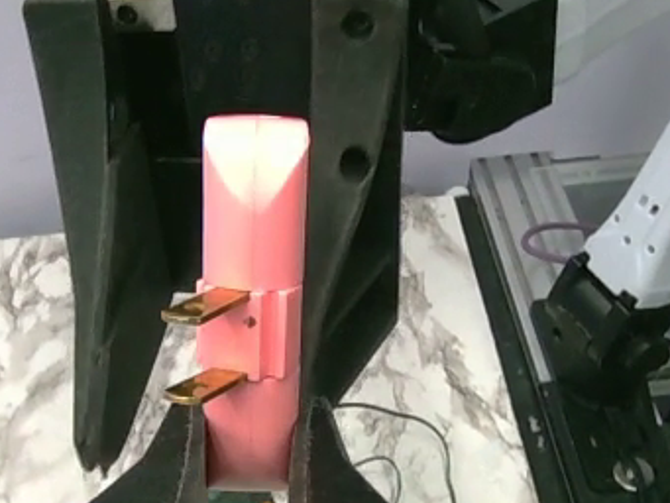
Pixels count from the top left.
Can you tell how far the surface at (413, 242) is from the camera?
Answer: The camera is 32.1 in from the surface at (413, 242).
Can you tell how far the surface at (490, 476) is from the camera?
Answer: The camera is 24.5 in from the surface at (490, 476).
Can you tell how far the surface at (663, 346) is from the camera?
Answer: The camera is 23.1 in from the surface at (663, 346).
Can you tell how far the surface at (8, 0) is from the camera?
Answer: The camera is 27.7 in from the surface at (8, 0).
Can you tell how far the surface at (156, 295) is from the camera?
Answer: The camera is 8.8 in from the surface at (156, 295).
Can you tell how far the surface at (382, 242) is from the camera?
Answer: The camera is 8.9 in from the surface at (382, 242).
